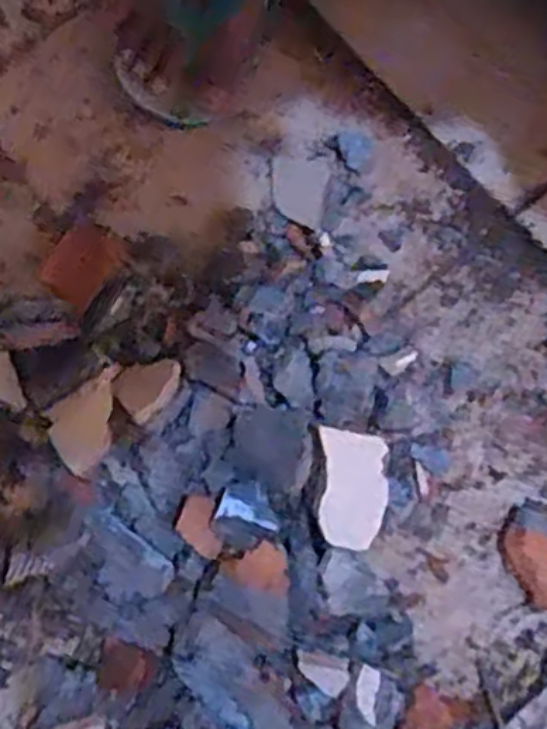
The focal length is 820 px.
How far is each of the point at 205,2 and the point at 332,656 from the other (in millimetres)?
451

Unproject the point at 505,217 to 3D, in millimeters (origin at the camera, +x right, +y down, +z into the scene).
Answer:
(164, -106, 593)

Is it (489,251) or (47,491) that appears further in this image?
(489,251)

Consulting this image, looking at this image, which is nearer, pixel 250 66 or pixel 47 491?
pixel 47 491

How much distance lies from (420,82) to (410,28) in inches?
1.69

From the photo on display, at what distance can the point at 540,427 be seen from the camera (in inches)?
22.49

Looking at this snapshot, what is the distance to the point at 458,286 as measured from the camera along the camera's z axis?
0.587m

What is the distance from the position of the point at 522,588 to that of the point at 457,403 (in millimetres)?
118

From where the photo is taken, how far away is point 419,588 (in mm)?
546

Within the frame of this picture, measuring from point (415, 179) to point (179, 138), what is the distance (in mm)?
175

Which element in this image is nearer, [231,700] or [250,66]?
[231,700]

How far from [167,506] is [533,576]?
23.3 centimetres

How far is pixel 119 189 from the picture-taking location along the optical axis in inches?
22.78

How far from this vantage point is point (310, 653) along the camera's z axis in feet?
1.708

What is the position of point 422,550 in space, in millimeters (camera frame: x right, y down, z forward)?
(92, 115, 552)

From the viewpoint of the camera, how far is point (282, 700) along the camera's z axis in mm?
524

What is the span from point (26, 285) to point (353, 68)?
292 millimetres

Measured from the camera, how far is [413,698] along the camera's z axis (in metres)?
0.533

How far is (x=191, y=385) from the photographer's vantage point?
0.548 meters

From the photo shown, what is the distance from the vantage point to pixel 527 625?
549mm

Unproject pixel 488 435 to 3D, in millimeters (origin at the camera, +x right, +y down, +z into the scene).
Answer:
(140, 44, 569)
